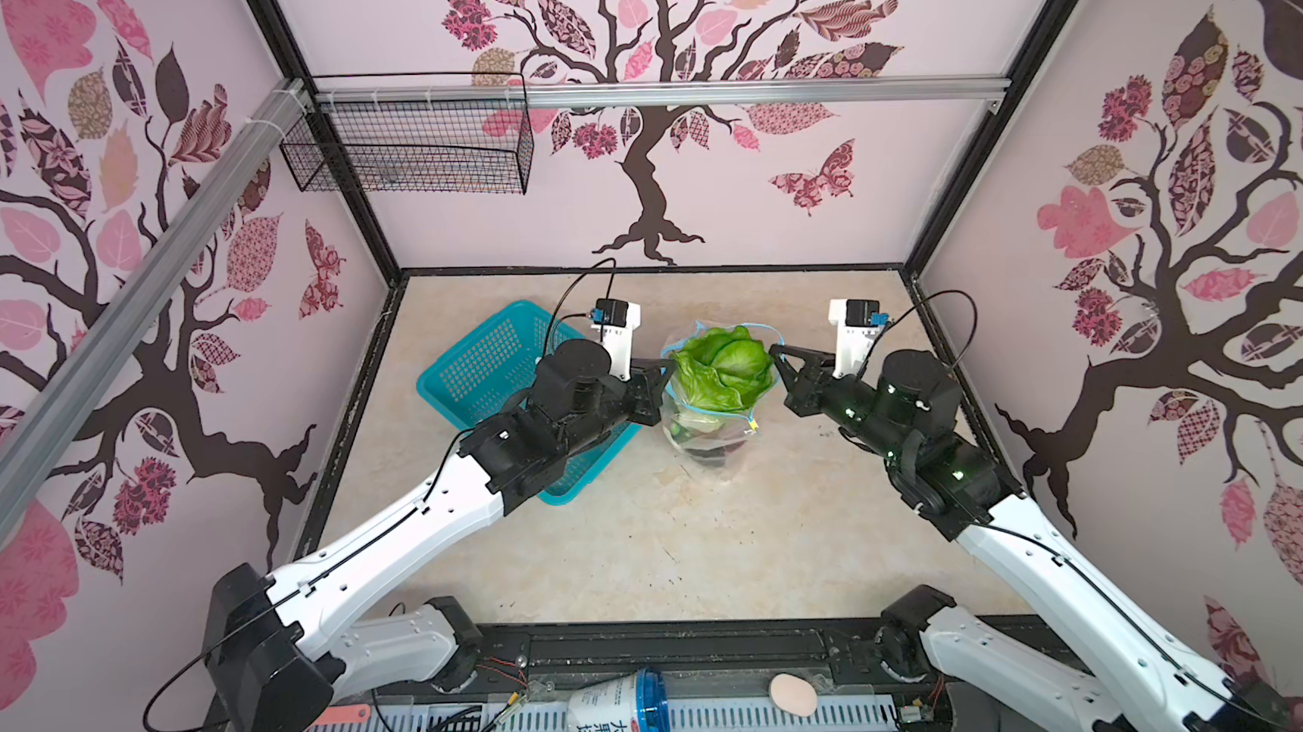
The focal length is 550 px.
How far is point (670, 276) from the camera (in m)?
1.24
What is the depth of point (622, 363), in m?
0.62
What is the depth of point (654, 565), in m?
0.85
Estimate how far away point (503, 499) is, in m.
0.50
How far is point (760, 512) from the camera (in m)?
0.89
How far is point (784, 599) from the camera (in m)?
0.81
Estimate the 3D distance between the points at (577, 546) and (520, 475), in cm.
43.1
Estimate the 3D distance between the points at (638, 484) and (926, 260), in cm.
82.4
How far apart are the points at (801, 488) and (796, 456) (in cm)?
5.7
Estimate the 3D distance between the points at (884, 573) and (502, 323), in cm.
75.9
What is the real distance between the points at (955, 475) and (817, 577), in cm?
39.6
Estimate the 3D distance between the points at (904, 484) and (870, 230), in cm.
82.4
